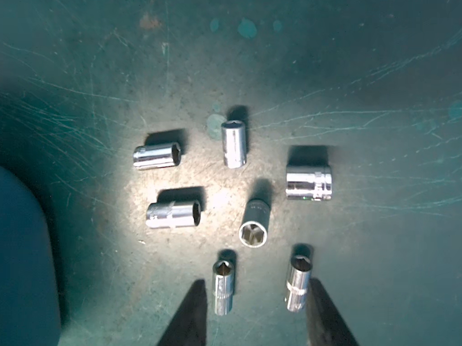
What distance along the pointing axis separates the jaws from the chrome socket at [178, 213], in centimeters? 6
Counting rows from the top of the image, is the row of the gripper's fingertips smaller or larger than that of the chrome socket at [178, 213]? larger
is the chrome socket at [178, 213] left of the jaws yes
